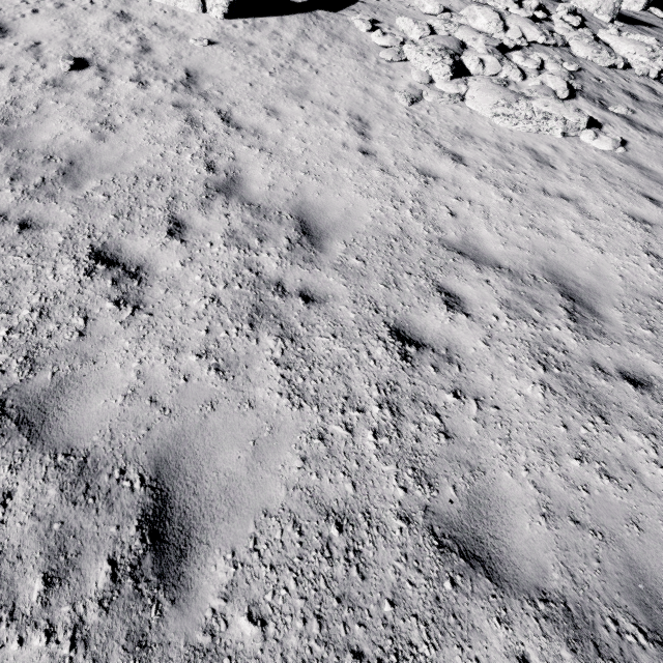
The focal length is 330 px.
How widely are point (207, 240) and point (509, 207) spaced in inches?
213

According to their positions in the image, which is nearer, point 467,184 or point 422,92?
point 467,184

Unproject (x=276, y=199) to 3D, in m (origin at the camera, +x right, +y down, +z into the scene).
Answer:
(-0.94, -2.25, 5.65)

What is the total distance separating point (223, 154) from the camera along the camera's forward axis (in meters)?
6.23

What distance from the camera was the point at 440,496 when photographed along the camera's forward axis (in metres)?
3.03

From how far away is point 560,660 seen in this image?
2.37m

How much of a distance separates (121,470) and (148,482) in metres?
0.27

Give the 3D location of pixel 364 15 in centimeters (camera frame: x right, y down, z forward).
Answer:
(109, -1056, 1106)

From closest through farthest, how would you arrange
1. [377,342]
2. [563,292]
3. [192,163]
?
[377,342] < [563,292] < [192,163]

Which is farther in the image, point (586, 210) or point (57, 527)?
point (586, 210)

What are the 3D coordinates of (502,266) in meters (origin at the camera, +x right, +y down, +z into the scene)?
(2.70, -1.02, 5.23)

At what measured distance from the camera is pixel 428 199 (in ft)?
20.2

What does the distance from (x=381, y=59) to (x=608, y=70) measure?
8602 millimetres

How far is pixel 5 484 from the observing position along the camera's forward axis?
2736 mm

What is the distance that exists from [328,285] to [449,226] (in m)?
2.68

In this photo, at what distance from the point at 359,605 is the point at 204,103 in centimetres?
902

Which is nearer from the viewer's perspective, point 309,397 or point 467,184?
point 309,397

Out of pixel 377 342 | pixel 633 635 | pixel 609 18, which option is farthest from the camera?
pixel 609 18

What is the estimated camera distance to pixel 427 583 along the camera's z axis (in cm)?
260

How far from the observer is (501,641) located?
95.0 inches

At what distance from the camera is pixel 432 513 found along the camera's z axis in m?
2.93

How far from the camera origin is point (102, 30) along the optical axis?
889cm

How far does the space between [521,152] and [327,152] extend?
444 cm
